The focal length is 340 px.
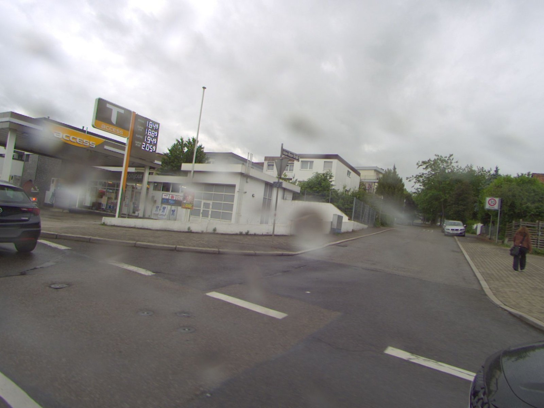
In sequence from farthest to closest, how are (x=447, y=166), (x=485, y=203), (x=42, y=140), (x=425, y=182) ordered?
(x=425, y=182)
(x=447, y=166)
(x=485, y=203)
(x=42, y=140)

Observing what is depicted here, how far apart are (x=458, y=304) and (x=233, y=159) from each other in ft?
162

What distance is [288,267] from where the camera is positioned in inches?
350

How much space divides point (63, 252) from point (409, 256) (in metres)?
11.8

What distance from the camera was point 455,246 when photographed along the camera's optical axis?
21.4 metres

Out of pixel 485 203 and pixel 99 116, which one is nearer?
pixel 99 116

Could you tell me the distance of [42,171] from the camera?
114 feet

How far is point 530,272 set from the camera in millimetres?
11870

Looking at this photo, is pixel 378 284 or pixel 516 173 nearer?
pixel 378 284

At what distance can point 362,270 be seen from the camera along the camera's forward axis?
967 cm

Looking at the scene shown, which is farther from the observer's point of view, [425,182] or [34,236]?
[425,182]

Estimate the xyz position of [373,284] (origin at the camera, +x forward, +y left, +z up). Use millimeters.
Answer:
(7824, -2406, -1816)

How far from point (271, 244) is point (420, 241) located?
1281cm

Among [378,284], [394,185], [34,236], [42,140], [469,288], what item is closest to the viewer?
[34,236]

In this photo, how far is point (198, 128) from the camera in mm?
15448

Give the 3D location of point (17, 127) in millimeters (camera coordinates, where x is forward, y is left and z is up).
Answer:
(19636, 14575, 4198)

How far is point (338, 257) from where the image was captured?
1167cm

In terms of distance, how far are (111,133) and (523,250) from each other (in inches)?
659

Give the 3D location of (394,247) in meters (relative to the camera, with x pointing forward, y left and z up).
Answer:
(16.63, -6.14, -2.09)

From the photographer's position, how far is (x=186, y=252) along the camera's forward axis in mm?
9440

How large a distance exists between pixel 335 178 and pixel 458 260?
3026 centimetres

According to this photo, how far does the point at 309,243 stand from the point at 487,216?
78.9 ft

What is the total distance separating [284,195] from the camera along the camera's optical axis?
2808 cm
